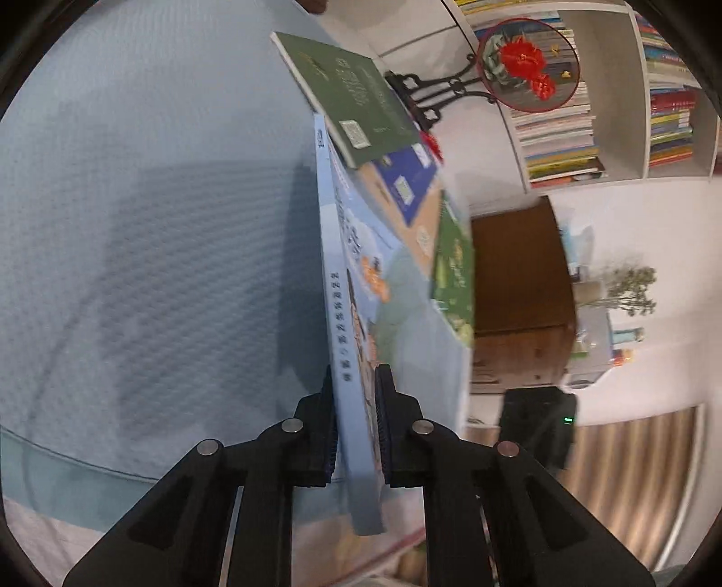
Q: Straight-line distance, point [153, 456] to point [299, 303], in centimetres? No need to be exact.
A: 13 centimetres
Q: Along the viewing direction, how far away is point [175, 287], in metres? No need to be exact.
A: 0.11 metres
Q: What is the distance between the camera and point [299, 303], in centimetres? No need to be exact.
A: 18 centimetres
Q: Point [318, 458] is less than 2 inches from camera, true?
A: No
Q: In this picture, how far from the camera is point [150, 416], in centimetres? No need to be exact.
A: 9 centimetres
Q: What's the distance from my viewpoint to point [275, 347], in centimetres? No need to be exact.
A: 16 centimetres
